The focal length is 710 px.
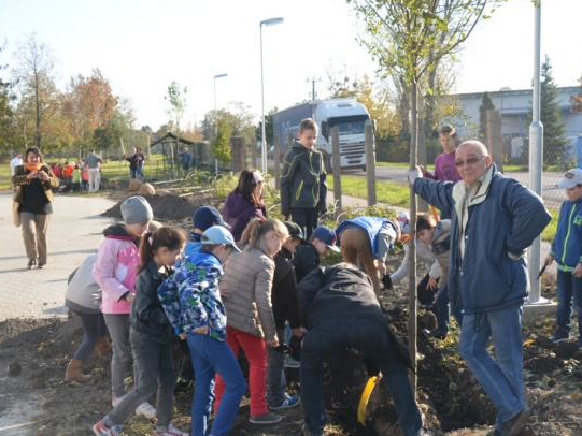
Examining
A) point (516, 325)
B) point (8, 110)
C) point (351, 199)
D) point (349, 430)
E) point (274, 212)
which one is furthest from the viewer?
point (8, 110)

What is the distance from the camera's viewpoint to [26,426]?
18.5 ft

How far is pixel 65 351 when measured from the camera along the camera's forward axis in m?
7.33

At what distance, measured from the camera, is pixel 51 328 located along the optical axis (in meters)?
8.27

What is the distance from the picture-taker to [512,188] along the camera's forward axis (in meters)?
4.52

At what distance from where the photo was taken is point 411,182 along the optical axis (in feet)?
17.0

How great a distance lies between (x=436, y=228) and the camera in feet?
22.8

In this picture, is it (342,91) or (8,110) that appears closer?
(8,110)

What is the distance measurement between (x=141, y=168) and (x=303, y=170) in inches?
1156

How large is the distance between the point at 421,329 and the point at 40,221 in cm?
747

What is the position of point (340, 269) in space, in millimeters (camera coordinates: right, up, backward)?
(371, -383, -5288)

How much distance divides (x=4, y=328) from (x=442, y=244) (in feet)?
17.0

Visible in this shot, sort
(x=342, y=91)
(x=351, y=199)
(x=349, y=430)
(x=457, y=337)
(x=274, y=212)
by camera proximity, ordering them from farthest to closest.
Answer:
(x=342, y=91) > (x=351, y=199) > (x=274, y=212) > (x=457, y=337) > (x=349, y=430)

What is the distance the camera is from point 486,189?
460 centimetres

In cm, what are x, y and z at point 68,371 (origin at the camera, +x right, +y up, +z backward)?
(-205, -141, -654)

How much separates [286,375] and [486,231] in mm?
2685

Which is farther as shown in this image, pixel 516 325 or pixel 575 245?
pixel 575 245

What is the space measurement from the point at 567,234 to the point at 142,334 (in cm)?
414

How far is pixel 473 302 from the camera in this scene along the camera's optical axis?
15.1 ft

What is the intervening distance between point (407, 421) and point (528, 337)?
2.86m

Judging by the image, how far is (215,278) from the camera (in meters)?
4.82

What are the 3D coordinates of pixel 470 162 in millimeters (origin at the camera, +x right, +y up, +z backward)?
(1188, 366, -4664)

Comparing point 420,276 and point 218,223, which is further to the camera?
point 420,276
